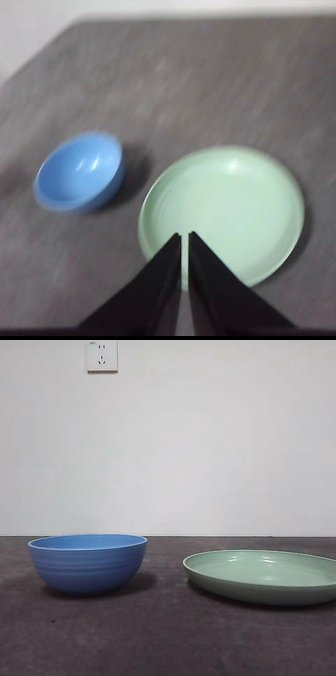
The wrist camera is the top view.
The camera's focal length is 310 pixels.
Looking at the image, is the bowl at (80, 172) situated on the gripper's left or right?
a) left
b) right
a
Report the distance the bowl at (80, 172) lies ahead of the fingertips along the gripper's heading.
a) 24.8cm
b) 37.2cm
b
